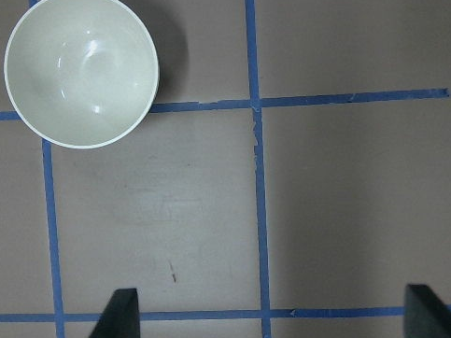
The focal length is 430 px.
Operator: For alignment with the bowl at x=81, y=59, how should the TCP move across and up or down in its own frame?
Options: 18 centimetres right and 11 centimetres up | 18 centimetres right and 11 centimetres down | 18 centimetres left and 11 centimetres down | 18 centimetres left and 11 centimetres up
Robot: 18 centimetres left and 11 centimetres up
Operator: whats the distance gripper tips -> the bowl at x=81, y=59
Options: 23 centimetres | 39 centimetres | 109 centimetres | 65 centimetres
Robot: 39 centimetres
